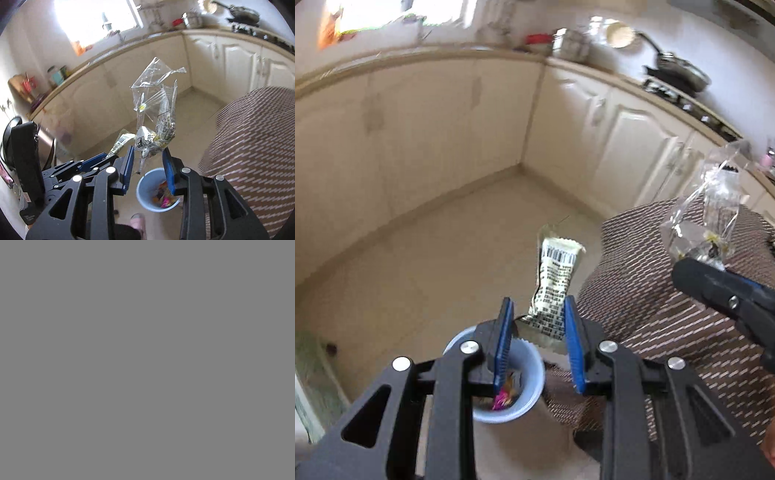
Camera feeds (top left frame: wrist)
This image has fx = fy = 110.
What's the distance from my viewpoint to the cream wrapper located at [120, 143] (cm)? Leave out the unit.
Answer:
19.9
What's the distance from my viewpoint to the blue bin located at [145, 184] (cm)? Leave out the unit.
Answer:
60.2
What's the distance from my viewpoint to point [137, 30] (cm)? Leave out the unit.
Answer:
118.3
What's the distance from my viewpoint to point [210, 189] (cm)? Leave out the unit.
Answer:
6.0
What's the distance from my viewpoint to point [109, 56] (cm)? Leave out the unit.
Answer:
76.8
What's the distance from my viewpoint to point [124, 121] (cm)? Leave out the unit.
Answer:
118.0
